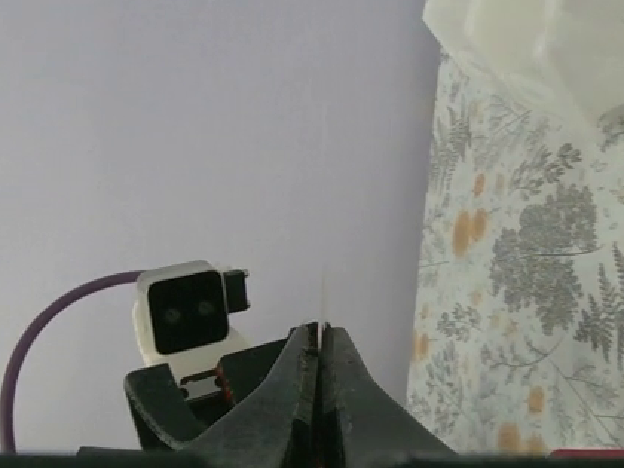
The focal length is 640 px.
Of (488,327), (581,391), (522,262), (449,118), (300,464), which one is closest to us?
(300,464)

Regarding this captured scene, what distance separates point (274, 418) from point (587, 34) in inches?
12.78

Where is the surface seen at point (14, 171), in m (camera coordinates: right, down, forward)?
(-0.347, -0.072, 0.757)

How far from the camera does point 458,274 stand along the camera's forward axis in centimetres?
62.3

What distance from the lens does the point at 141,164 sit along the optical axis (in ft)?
2.567

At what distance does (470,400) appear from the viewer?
556mm

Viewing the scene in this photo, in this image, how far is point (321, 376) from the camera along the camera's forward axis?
0.110m

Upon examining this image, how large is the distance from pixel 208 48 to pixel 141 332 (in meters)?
0.546

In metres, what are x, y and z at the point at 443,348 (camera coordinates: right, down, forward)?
(0.131, 0.115, 0.635)

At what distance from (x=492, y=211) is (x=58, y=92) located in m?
0.522

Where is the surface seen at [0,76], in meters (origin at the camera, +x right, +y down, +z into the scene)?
(-0.361, -0.182, 0.758)

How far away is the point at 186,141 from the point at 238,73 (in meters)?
0.107

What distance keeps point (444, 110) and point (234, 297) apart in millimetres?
445

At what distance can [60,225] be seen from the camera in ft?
2.506

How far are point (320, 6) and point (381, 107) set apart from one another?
14.8cm

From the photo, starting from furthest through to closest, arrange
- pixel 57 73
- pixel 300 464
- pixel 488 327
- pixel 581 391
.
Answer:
pixel 57 73
pixel 488 327
pixel 581 391
pixel 300 464

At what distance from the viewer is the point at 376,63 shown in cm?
83.2

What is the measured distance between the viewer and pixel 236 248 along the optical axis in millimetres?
795

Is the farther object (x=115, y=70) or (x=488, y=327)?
(x=115, y=70)

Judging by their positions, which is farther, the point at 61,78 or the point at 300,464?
the point at 61,78

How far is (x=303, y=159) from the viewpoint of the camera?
814 millimetres

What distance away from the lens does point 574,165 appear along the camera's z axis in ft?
1.442

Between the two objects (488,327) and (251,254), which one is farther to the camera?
(251,254)
